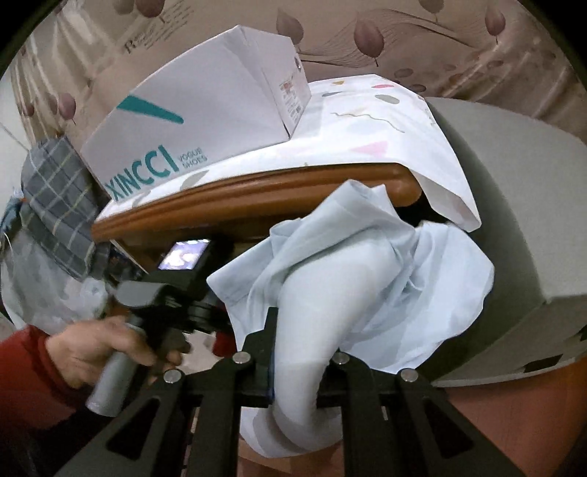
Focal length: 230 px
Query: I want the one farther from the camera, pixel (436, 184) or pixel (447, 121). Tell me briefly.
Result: Farther: pixel (447, 121)
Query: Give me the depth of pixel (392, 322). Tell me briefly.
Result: Around 0.12 m.
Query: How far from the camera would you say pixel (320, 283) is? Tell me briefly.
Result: Around 0.09 m.
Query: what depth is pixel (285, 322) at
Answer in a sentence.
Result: It's about 0.09 m away.
